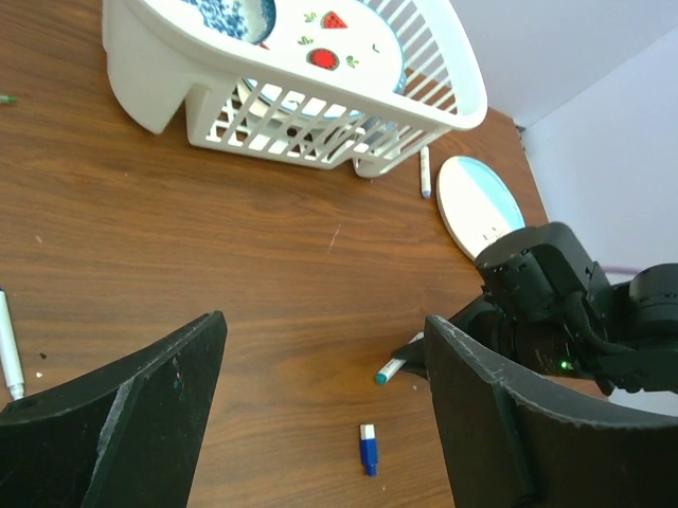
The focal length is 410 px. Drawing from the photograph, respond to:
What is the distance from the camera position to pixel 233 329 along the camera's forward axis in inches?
14.77

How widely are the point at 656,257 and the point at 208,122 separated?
75.8 cm

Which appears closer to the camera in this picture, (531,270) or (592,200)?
(531,270)

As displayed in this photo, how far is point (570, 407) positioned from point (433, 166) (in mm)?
617

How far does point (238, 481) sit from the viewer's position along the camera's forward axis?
33.0 centimetres

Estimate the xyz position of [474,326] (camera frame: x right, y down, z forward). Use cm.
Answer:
(12.0, 6.5, 38.4)

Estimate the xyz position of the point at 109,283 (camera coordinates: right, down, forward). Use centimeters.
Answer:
(-19.1, 2.1, 33.2)

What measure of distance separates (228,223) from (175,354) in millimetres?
321

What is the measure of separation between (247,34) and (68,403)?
1.520ft

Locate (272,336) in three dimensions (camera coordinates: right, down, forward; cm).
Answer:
(-7.0, 7.5, 39.4)

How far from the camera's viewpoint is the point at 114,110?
389 millimetres

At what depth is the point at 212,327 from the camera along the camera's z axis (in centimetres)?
13.4

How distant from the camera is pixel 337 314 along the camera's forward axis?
1.462 feet

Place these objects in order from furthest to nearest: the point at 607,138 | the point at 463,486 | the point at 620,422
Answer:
the point at 607,138, the point at 463,486, the point at 620,422

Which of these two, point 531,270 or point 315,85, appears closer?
point 531,270

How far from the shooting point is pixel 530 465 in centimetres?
6.7

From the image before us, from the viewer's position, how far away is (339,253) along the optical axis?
1.571 ft

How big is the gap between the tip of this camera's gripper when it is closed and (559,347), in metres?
0.232

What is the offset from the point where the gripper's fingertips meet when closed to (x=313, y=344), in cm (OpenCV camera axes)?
(-2.5, 6.3, 26.7)

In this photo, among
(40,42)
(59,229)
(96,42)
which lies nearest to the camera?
(59,229)

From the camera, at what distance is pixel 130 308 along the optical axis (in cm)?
33.3

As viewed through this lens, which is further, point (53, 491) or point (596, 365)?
point (596, 365)

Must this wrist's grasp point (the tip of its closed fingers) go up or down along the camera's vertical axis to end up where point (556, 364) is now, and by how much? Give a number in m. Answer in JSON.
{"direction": "down", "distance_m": 0.056}

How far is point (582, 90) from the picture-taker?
850 mm

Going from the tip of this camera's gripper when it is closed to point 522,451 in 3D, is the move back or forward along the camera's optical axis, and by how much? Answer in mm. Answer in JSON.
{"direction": "back", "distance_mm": 79}

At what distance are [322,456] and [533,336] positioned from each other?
0.215 metres

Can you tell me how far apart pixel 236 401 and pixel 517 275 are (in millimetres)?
250
